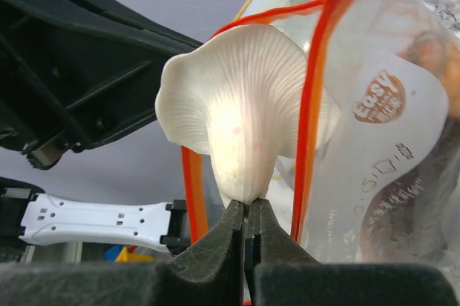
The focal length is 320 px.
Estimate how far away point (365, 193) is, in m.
0.148
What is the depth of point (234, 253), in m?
0.087
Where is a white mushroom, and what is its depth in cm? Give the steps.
Location: (231, 83)
Endpoints: (196, 50), (290, 157)
Size in the image = √((290 − 196)² + (157 − 50)²) = 142 px
Real size ≈ 6.0 cm
Depth = focal length × real size ÷ size in the image = 320 × 6.0 ÷ 142 = 13.5 cm
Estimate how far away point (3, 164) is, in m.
0.609
